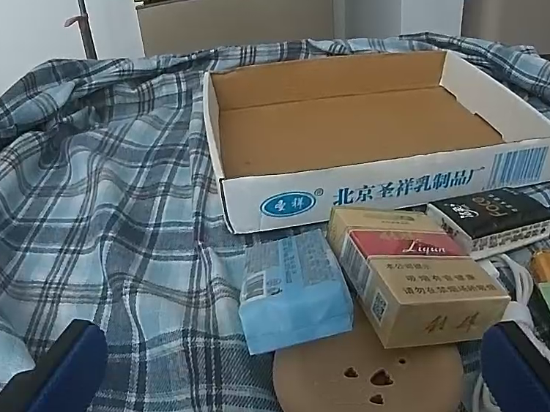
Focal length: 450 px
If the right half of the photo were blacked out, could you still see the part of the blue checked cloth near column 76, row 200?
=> yes
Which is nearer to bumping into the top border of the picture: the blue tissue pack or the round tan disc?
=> the blue tissue pack
